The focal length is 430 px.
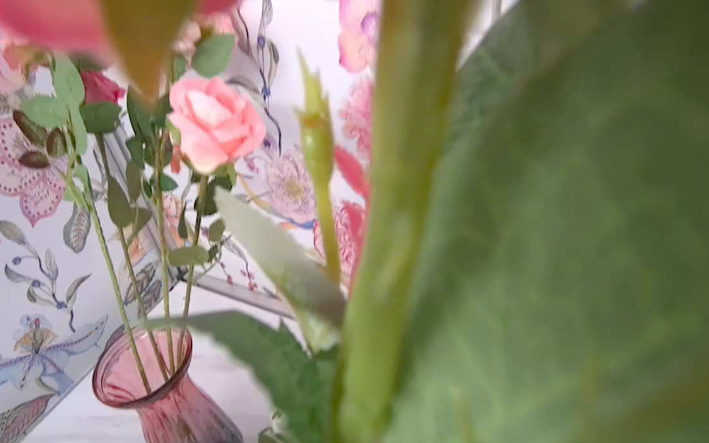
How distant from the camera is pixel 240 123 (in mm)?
288

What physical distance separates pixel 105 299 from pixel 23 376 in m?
0.169

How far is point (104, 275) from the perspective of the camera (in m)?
0.769

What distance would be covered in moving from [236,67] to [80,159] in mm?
211

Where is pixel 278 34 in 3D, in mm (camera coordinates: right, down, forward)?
(-87, -194, 487)

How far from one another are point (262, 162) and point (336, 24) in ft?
0.729

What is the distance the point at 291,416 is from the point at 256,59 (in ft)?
1.638

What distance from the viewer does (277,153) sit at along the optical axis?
58.4 centimetres

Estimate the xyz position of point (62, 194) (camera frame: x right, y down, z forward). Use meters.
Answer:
(-0.482, -0.040, 0.682)

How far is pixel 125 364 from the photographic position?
16.68 inches

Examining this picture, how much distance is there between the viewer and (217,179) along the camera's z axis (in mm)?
312

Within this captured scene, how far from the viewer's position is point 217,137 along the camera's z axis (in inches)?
11.00

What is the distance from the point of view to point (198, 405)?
46.1 centimetres

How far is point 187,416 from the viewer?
45.1 centimetres

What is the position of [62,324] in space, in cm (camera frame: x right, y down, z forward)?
(-50.9, 16.8, 71.0)

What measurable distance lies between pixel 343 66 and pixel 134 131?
223 mm

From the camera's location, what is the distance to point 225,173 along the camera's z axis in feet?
1.026
